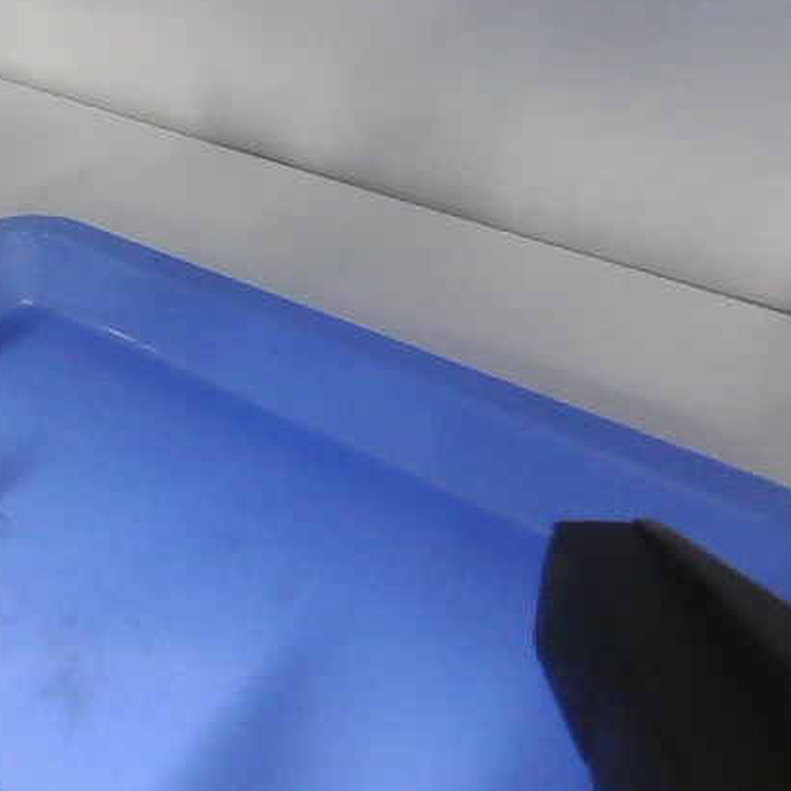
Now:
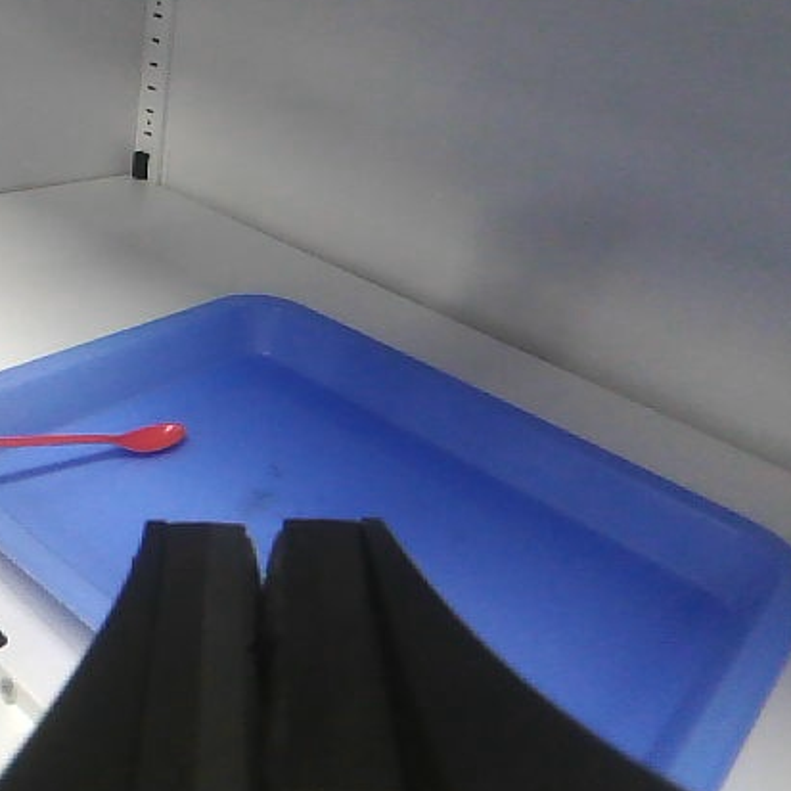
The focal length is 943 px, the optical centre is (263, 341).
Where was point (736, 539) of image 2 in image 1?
[752, 529]
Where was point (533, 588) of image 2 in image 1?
[403, 683]
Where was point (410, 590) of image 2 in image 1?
on the gripper
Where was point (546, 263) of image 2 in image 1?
[442, 76]
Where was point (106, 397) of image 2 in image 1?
out of view
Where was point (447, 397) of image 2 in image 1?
[276, 335]
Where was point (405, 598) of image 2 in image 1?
on the gripper
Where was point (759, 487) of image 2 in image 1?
out of view
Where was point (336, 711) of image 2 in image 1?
on the gripper
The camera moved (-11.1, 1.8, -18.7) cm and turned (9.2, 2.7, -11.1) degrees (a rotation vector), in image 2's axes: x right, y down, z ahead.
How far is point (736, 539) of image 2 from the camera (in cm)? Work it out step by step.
Same point in image 1: (752, 529)
Lens distortion: small
Corrected for the turn = (752, 529) rotated by (-9.2, -2.7, 11.1) degrees = (661, 777)
Parallax in y = 777 - 539 = 238 px
Pixels from centre = 777 - 341 = 436 px
Depth = (focal length * move down - pixels from centre * move ahead) / parallax = (943 * 1.8 - 436 * (-18.7)) / 238 = (1697.4 - (-8153.2)) / 238 = 9850.6 / 238 = 41.4 cm
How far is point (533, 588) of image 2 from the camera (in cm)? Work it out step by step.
Same point in image 1: (403, 683)
Lens distortion: small
Corrected for the turn = (403, 683) rotated by (-9.2, -2.7, 11.1) degrees = (279, 882)
Parallax in y = 882 - 588 = 294 px
Pixels from centre = 882 - 341 = 541 px
Depth = (focal length * move down - pixels from centre * move ahead) / parallax = (943 * 1.8 - 541 * (-18.7)) / 294 = (1697.4 - (-10116.7)) / 294 = 11814.1 / 294 = 40.2 cm
